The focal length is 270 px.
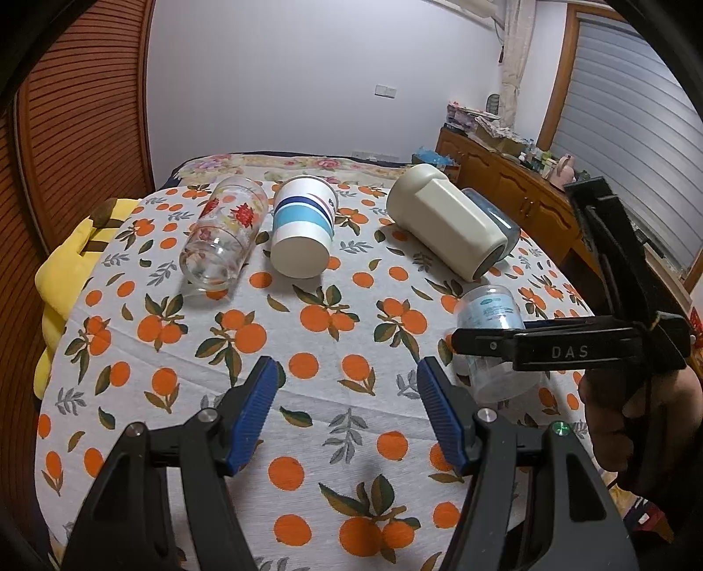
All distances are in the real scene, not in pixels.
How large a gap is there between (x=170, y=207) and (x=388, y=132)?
2.140m

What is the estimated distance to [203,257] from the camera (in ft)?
0.602

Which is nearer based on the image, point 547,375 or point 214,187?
point 547,375

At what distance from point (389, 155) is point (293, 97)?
966 millimetres

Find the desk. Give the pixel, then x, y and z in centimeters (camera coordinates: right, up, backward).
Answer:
(308, 387), at (-2.8, -6.3, -17.1)

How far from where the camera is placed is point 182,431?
0.204 ft

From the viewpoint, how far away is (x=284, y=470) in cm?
12.8

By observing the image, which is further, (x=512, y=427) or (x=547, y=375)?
(x=547, y=375)

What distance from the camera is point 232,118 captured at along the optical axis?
1574 millimetres

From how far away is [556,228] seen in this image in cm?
112.0

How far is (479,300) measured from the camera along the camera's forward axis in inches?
7.12

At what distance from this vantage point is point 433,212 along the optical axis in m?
0.271

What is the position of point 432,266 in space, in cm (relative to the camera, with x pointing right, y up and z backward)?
(9.4, 2.8, -29.7)

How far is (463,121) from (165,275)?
2.316 meters

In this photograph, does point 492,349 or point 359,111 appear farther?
point 359,111

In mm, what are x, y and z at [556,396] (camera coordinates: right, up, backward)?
(203, -103, -191)

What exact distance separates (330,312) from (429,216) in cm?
15.1

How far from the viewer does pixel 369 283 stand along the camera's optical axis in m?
0.257
